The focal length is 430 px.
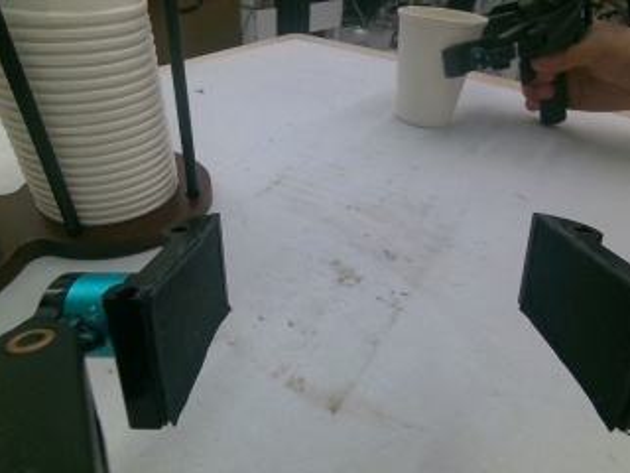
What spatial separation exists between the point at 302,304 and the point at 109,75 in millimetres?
136

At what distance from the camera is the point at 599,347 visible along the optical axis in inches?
3.03

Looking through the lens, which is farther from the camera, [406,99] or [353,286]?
[406,99]

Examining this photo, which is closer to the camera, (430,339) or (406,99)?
(430,339)

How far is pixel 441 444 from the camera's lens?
0.506ft

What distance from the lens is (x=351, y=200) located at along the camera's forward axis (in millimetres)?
285

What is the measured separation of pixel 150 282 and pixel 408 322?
0.495 feet

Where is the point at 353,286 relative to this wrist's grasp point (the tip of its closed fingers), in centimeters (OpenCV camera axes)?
(0.4, 1.8, 10.6)

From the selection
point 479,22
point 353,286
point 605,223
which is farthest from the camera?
point 479,22

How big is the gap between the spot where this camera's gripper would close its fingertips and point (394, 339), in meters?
0.091

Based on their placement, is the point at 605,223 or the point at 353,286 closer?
the point at 353,286

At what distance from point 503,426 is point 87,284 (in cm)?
15.4

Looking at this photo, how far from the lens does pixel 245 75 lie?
0.482 meters

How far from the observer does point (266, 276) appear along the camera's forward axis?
222 mm

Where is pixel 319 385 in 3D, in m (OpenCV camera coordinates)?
(0.002, 0.060, 0.172)

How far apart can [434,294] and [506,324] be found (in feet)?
0.122

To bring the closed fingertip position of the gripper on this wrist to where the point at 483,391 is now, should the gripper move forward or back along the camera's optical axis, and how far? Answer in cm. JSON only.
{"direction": "forward", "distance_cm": 6.0}

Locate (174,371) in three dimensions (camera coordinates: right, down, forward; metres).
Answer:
(-0.025, 0.024, 0.076)

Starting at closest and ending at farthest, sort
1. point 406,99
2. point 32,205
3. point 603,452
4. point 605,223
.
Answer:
point 603,452 → point 32,205 → point 605,223 → point 406,99

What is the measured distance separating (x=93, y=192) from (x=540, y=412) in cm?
22.8

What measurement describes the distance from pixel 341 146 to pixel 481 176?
0.112 metres

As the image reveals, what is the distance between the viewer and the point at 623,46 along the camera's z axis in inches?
12.98

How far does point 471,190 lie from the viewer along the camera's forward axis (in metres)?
0.303

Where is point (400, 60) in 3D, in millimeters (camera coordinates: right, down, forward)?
(76, -156, 375)

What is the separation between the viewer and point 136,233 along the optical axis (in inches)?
8.99

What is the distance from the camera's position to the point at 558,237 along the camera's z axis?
90mm

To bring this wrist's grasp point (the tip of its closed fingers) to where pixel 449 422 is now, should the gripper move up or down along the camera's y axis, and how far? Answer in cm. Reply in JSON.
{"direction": "down", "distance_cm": 6.4}
